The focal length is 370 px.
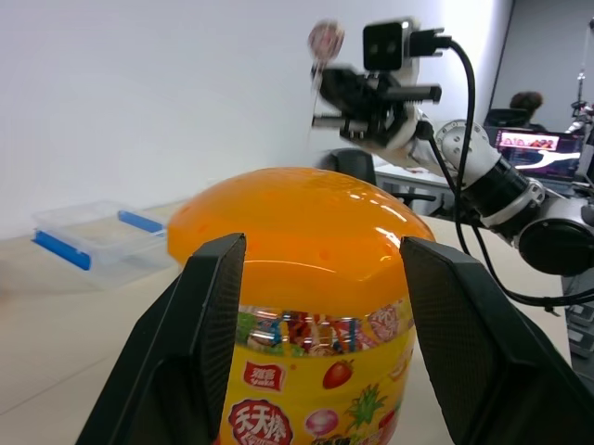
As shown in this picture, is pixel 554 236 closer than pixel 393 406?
No

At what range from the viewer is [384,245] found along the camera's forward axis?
0.163m

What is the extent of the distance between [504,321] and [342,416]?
129 millimetres

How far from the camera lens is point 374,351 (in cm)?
16.3

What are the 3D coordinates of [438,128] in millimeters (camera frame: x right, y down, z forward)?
(140, -95, 361)

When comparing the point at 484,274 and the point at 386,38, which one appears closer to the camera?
the point at 484,274

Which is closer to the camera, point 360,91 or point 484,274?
point 484,274

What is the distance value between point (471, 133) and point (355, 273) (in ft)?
0.878

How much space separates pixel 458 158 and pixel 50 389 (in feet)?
1.429

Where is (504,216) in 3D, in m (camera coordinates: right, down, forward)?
(0.201, -0.007, 0.352)

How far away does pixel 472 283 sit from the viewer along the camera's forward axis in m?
0.070

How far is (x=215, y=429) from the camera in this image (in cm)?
6.9

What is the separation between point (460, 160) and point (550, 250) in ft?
0.373

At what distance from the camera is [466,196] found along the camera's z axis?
36.8cm

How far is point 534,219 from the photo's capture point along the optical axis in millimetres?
340

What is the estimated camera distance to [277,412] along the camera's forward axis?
0.162m

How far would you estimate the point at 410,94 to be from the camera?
31.1cm

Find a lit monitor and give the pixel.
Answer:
[536,144]
